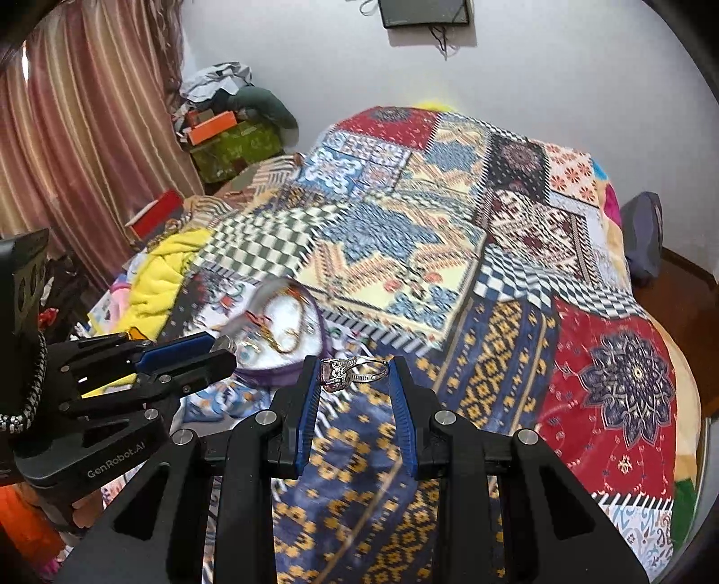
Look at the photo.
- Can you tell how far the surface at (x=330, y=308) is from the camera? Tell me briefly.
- Approximately 10.3 inches.
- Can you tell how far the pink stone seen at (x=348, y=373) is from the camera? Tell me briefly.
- Approximately 5.2 inches.
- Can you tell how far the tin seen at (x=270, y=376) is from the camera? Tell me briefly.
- Approximately 8.1 inches.
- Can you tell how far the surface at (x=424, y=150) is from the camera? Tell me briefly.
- Approximately 21.9 inches.
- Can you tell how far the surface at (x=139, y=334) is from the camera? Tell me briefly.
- Approximately 15.9 inches.
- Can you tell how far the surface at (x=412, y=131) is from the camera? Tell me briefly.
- Approximately 22.7 inches.
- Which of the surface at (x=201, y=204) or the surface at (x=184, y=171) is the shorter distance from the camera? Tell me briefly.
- Going with the surface at (x=201, y=204).
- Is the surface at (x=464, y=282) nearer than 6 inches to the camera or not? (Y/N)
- N
